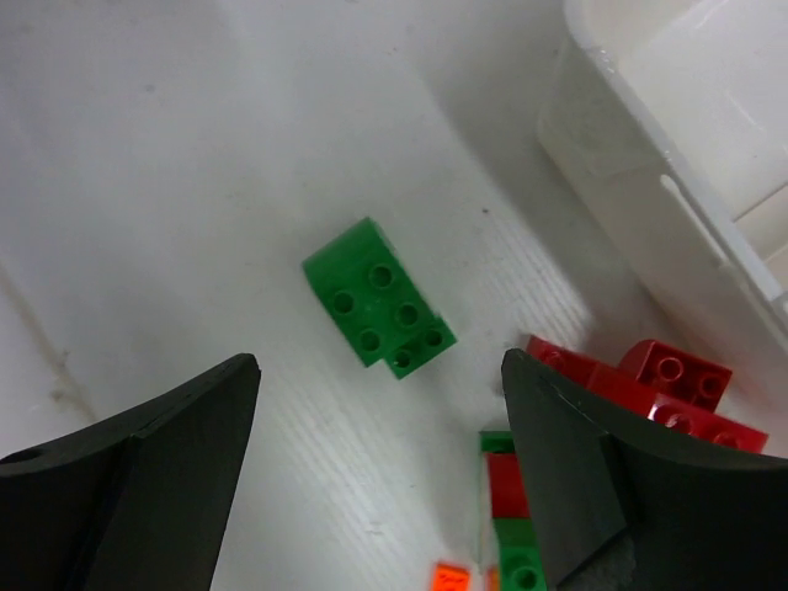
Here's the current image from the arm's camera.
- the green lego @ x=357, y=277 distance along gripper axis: 3.3 cm
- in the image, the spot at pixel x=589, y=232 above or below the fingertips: above
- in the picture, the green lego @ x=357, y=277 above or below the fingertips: above
